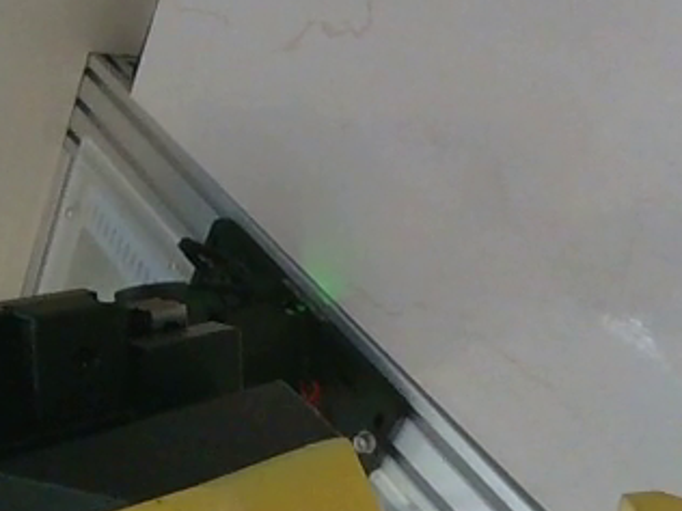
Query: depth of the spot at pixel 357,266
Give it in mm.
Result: about 512mm
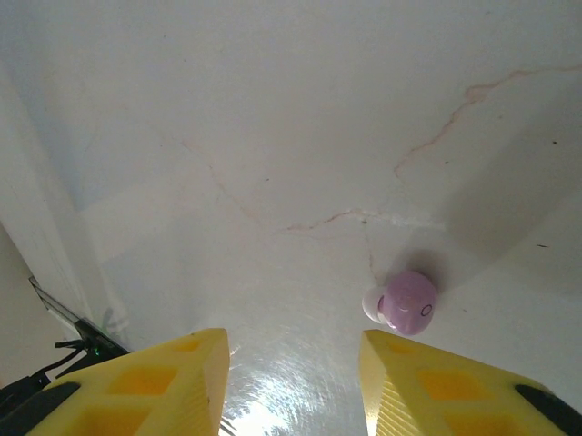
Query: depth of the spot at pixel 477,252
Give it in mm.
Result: about 98mm
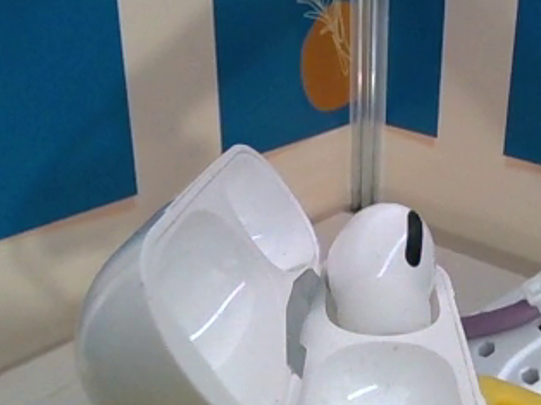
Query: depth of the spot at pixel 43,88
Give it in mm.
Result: about 703mm
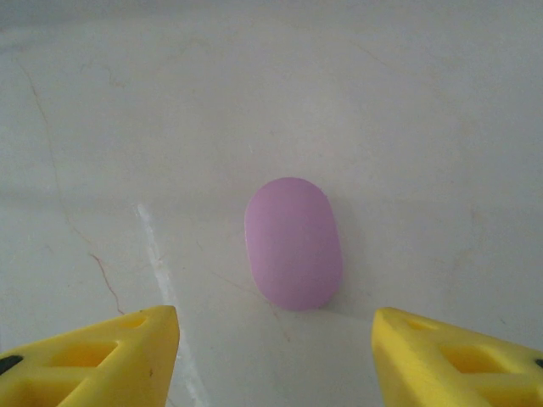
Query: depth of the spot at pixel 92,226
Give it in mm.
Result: about 186mm
